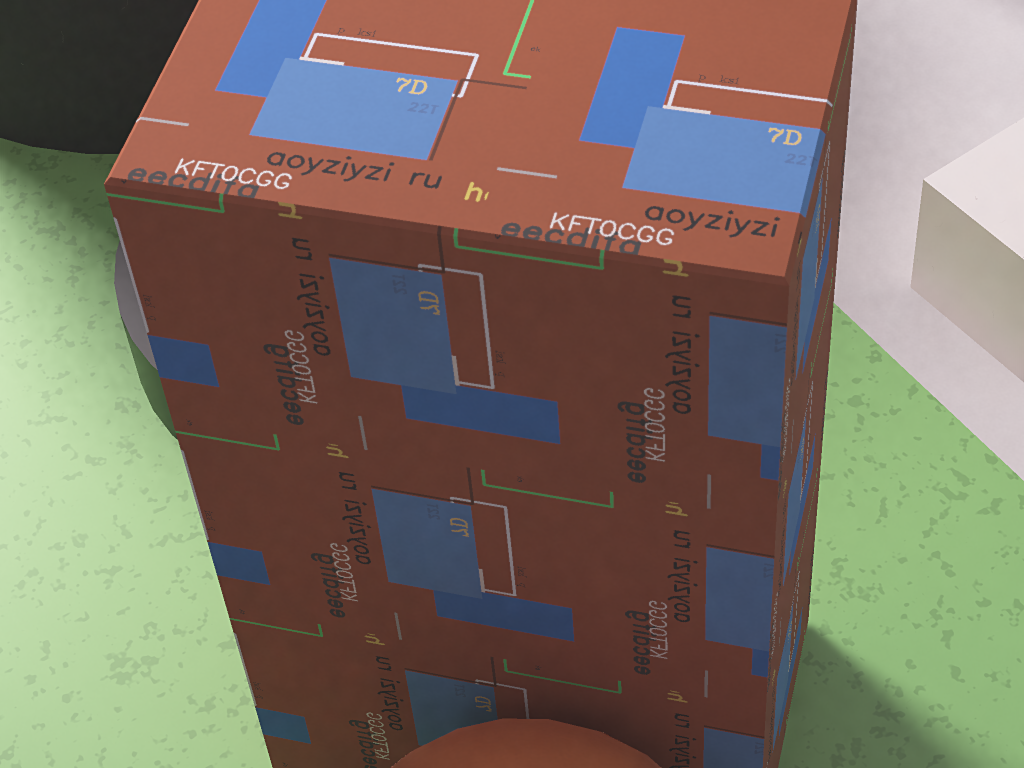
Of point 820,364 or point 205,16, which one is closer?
point 205,16

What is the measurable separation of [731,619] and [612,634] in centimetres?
2.2

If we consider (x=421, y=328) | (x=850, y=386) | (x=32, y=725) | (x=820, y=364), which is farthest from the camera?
(x=850, y=386)

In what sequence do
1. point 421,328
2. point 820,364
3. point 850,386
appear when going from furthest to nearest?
point 850,386, point 820,364, point 421,328

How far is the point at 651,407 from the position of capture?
0.31m

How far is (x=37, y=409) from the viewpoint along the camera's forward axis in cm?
48.9

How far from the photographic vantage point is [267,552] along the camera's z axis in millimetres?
365

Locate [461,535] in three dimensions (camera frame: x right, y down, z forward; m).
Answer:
(-0.008, 0.024, 0.346)

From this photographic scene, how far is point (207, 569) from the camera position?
459mm

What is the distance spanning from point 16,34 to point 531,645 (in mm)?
226

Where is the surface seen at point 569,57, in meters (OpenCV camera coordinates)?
(0.008, -0.046, 0.311)

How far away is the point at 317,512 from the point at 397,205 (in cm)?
7.4

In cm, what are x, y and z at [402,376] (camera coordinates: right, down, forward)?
(-1.6, -0.1, 31.8)

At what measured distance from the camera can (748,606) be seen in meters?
0.34

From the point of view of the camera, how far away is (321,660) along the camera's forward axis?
388 millimetres

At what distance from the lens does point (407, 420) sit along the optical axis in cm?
32.6

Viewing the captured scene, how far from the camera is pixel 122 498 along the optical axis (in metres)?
0.47

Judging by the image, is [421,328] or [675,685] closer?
[421,328]

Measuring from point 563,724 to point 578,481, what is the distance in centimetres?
5.9

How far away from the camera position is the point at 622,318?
295 mm

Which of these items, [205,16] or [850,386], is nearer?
[205,16]

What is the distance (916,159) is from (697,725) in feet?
0.65

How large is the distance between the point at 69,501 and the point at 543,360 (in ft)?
0.64
